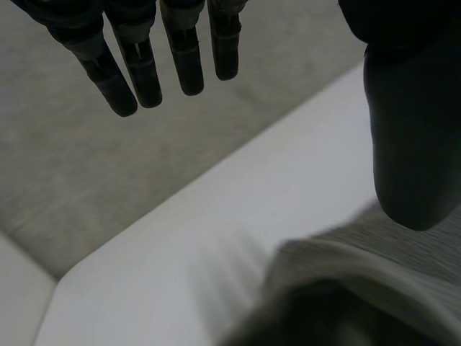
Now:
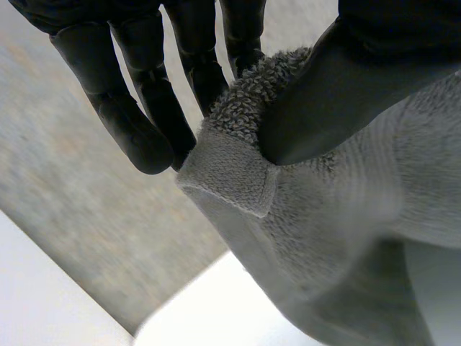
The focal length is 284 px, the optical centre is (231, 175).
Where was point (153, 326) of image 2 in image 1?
[78, 272]
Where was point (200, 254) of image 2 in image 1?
[134, 203]
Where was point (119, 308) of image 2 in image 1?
[42, 254]
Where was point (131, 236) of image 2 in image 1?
[56, 177]
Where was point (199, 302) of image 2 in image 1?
[127, 248]
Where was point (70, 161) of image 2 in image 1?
out of view
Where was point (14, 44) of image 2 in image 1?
out of view
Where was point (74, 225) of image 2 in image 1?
out of view
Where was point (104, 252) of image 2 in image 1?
[24, 193]
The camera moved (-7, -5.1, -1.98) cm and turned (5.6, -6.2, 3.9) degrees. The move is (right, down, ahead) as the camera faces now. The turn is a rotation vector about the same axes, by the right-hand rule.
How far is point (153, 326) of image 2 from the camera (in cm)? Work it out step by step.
Same point in image 1: (78, 272)
Lens distortion: small
With the camera's turn undone = (78, 272) rotated by (-5.6, 6.2, -3.9) degrees = (118, 308)
Parallax in x = 118 - 153 = -35 px
Pixels from centre = 118 - 231 = -113 px
Depth = (focal length × move right - pixels from centre × move ahead) / parallax = (284 × (-7) - (-113) × (-1.98)) / (-35) = (-1988 - 223.74) / (-35) = -2211.74 / (-35) = 63.2 cm
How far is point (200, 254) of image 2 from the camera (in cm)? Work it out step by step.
Same point in image 1: (134, 203)
Lens distortion: small
With the camera's turn undone = (134, 203) rotated by (-5.6, 6.2, -3.9) degrees = (169, 236)
Parallax in x = 169 - 200 = -31 px
Pixels from centre = 169 - 231 = -62 px
Depth = (focal length × move right - pixels from centre × move ahead) / parallax = (284 × (-7) - (-62) × (-1.98)) / (-31) = (-1988 - 122.76) / (-31) = -2110.76 / (-31) = 68.1 cm
